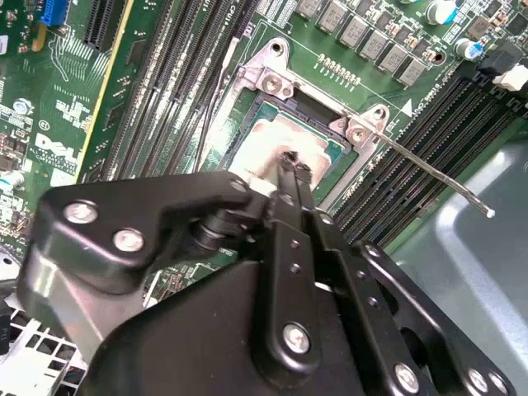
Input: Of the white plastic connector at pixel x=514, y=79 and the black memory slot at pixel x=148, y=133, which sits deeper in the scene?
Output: black memory slot
